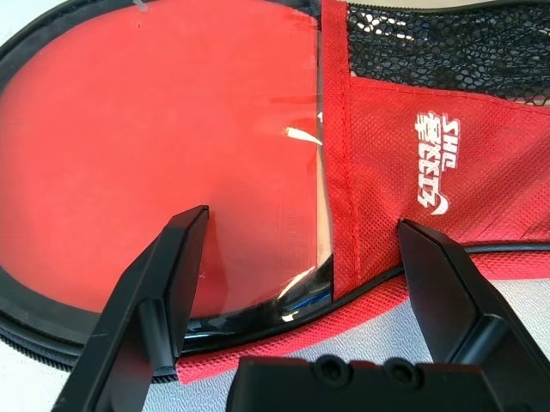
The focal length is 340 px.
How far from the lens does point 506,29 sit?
0.17 m

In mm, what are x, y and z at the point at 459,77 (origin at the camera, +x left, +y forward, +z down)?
(-90, 164, -64)

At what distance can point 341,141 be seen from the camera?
0.487 feet

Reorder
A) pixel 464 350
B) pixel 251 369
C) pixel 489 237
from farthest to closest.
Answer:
pixel 489 237
pixel 464 350
pixel 251 369

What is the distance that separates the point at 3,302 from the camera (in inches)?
5.36

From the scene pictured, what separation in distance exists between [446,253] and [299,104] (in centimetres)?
9.9

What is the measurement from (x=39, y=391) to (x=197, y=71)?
0.15 m

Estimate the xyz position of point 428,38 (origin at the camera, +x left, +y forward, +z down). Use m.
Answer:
(-0.079, 0.174, -0.088)

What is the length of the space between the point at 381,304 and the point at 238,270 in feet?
0.20

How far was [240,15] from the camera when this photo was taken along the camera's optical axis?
178mm

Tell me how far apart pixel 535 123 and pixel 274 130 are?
0.12 metres

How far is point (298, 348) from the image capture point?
133mm

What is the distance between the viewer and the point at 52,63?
0.566 ft

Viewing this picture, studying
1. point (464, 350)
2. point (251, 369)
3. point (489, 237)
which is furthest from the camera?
point (489, 237)

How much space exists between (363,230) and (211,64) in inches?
4.37

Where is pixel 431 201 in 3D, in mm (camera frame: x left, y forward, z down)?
(-67, 144, -3)

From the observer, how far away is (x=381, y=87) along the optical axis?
158 millimetres

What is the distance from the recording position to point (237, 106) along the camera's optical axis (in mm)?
164

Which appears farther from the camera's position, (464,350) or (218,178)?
(218,178)

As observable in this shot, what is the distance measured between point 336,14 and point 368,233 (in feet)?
0.39

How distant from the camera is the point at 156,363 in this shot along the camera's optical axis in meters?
0.09

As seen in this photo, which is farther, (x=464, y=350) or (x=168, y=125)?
(x=168, y=125)
